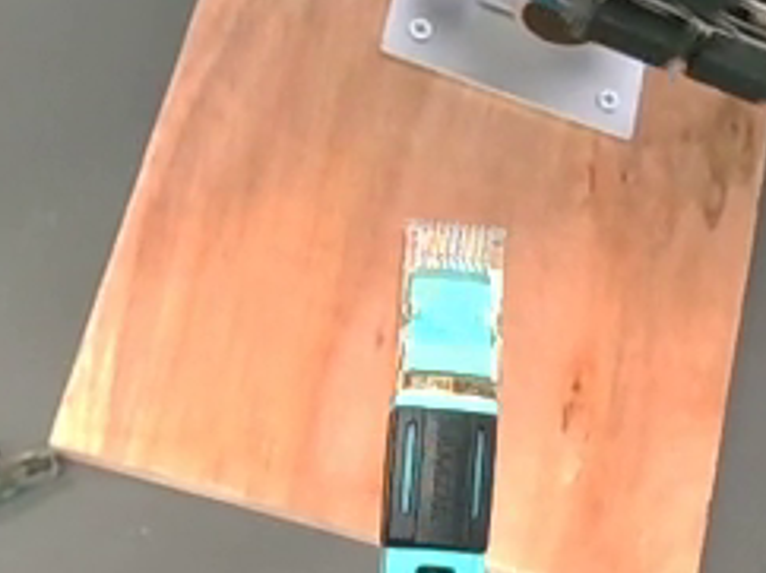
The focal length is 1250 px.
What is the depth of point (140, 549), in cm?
39.2
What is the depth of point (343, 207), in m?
0.427
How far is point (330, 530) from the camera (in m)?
0.406
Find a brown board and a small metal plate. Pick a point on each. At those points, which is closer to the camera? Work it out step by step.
Brown board: at (235, 359), depth: about 40.4 cm
Small metal plate: at (454, 26), depth: about 45.3 cm
Depths: 40.4 < 45.3
Answer: brown board
